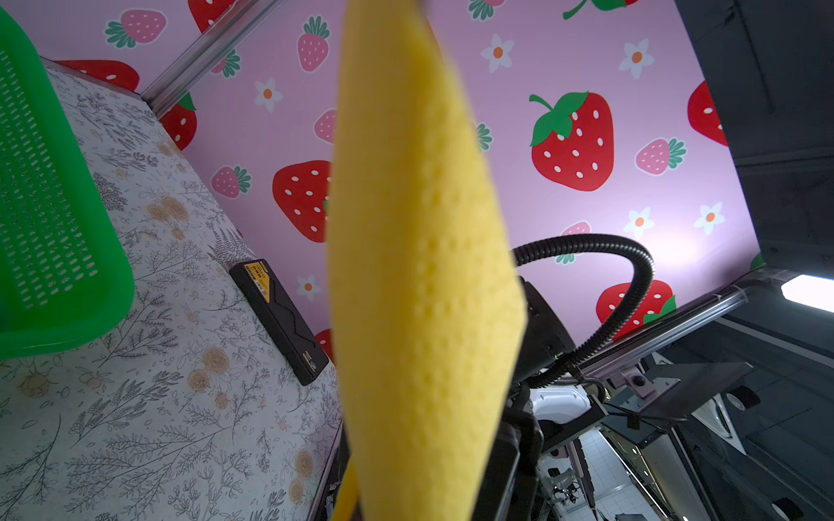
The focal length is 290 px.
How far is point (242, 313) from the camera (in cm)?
51.2
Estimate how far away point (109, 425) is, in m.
0.279
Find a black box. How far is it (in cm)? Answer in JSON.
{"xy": [253, 275], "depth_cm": 54.6}
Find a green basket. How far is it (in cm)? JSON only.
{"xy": [65, 266], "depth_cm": 26.0}
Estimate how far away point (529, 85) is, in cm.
57.6
